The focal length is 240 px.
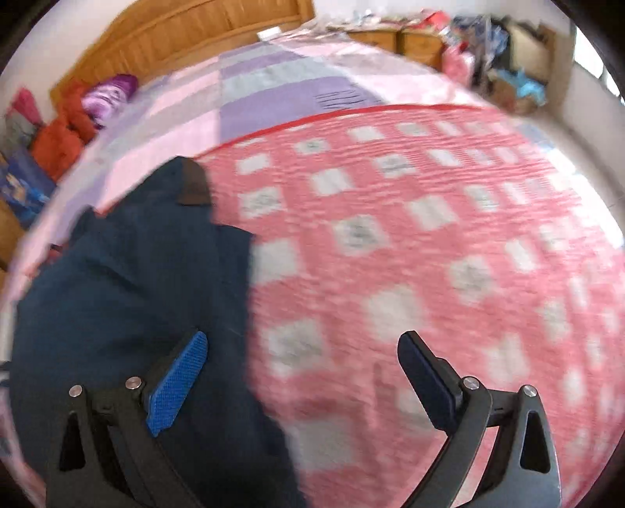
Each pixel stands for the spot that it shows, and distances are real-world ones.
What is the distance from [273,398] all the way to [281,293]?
0.084m

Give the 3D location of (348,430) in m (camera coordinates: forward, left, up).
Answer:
(0.134, -0.029, -0.112)

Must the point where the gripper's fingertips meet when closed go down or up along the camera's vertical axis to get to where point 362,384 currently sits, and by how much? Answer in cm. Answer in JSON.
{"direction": "down", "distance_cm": 4.7}

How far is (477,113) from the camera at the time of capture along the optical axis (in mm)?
321

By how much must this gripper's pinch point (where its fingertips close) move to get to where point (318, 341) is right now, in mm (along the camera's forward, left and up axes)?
(41, -8, -20)

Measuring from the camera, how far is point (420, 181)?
0.767 ft

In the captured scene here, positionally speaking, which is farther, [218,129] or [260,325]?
[218,129]

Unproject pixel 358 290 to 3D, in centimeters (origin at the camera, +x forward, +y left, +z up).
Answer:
(18.5, -4.1, -2.0)

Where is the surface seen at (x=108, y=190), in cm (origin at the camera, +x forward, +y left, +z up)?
(38.2, 43.8, 16.4)

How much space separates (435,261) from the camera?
0.185 m

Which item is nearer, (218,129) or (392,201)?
(392,201)

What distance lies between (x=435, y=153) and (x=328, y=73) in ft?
1.342

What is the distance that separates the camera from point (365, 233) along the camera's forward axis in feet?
0.688

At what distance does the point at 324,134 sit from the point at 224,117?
0.242 metres

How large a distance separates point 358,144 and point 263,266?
20.2 cm

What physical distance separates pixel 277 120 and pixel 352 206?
23.9 centimetres

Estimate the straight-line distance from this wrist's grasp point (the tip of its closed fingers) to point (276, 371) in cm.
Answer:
5.9

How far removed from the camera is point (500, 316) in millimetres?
148

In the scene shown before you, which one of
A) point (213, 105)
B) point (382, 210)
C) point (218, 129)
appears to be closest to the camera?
point (382, 210)

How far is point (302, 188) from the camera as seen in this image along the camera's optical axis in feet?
0.824

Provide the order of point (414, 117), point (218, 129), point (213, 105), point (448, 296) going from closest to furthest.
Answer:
point (448, 296), point (414, 117), point (218, 129), point (213, 105)

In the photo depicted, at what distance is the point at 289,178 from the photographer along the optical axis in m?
0.263

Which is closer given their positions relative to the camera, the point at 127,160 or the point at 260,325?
the point at 260,325

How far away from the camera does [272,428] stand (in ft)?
0.460

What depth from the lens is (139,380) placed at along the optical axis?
64 mm

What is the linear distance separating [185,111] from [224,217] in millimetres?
495

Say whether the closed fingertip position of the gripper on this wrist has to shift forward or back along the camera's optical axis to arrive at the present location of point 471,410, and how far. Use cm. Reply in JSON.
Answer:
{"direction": "back", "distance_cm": 7.8}
